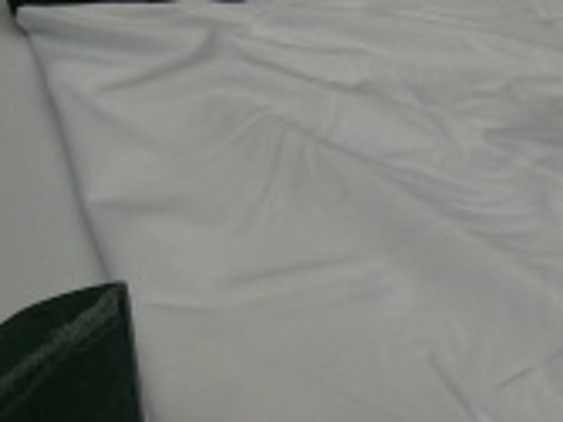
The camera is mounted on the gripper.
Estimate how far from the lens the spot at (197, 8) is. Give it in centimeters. About 34.1 cm.
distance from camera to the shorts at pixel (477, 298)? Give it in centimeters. About 21.4 cm.
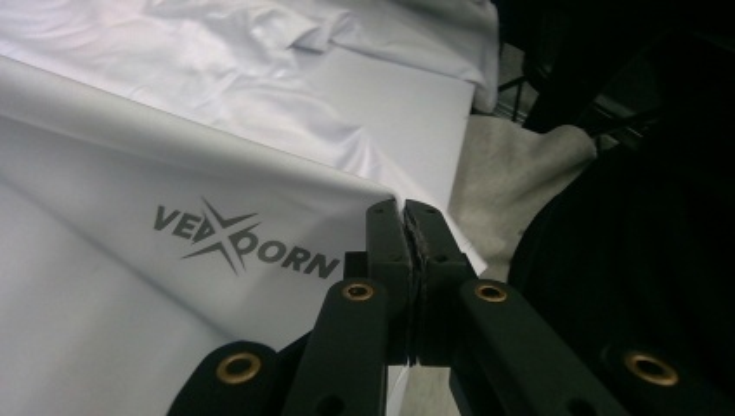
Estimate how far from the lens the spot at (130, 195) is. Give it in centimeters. About 13.3 cm.
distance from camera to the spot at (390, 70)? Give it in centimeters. About 25.9 cm.
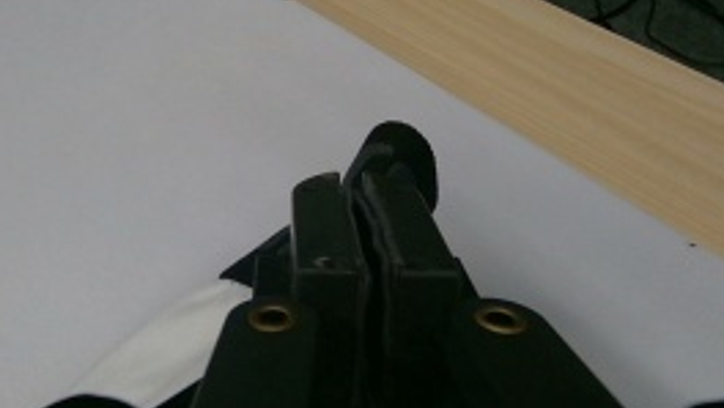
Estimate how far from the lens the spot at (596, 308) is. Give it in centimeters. About 19.7 cm.
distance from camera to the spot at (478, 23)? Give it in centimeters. About 30.6 cm.
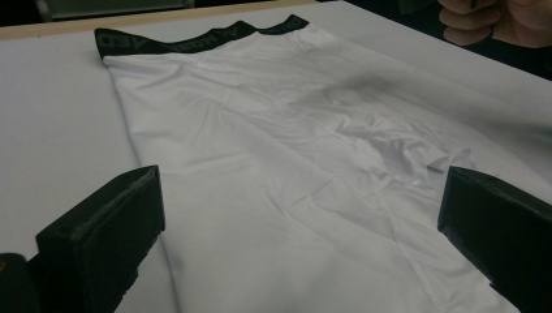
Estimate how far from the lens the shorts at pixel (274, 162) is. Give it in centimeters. About 22.2 cm.
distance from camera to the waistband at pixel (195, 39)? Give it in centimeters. About 35.5 cm.
